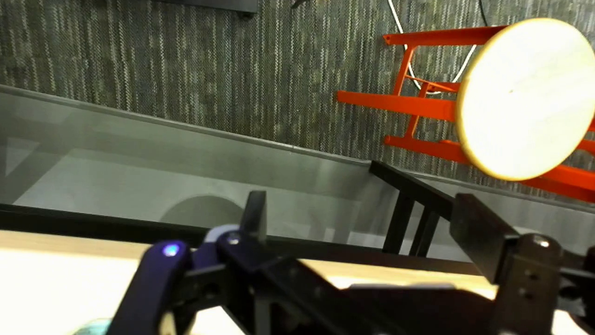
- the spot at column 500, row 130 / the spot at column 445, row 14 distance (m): 0.85
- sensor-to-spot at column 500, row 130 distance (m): 0.71
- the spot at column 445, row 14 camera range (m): 1.35
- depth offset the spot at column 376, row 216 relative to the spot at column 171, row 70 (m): 0.30
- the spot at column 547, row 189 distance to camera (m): 1.23
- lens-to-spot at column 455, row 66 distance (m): 1.41
